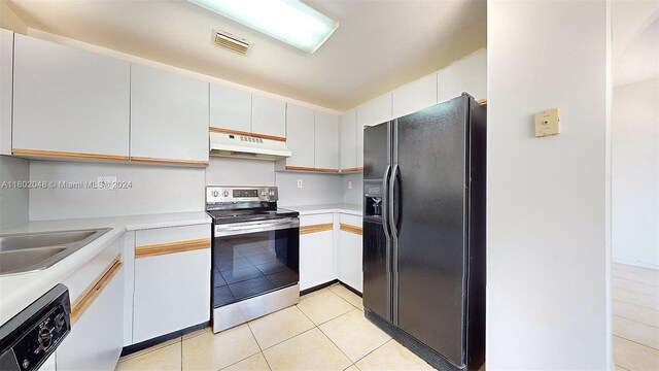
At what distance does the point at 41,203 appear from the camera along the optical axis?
1587 millimetres

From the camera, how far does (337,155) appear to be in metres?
2.94

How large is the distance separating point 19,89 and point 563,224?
9.81 ft

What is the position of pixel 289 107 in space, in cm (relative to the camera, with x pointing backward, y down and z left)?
(-251, -88, 45)

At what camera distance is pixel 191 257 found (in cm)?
165

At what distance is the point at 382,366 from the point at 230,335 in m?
1.14

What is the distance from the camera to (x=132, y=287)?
1464mm

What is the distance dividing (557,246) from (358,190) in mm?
2134

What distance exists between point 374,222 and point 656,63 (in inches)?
146

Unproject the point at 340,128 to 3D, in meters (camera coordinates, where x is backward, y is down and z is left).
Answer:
(-2.97, -0.77, -0.15)

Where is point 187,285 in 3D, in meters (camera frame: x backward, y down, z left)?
(-1.64, 0.75, 1.05)

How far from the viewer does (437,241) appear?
138 cm

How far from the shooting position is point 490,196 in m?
1.17

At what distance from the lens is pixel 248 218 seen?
1852mm

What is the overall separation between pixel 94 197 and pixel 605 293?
122 inches

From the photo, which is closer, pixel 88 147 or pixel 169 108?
pixel 88 147

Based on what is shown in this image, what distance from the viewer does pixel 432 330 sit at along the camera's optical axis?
140 cm

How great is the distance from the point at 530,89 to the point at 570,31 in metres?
0.24

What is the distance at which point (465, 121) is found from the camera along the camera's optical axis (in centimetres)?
125

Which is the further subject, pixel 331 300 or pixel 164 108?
pixel 331 300

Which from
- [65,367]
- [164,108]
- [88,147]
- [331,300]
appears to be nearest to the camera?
[65,367]

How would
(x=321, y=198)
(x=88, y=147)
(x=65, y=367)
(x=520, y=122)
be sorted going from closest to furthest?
(x=65, y=367)
(x=520, y=122)
(x=88, y=147)
(x=321, y=198)
